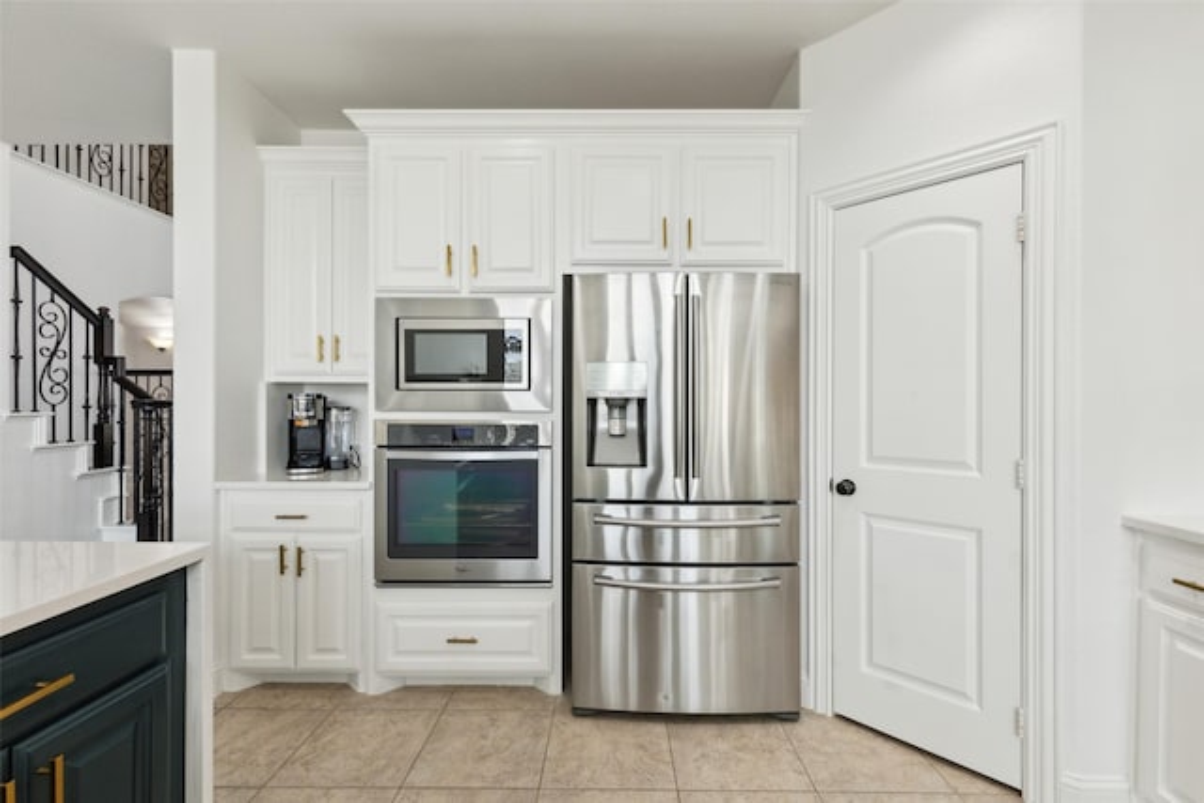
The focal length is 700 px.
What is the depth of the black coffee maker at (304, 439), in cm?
343.2
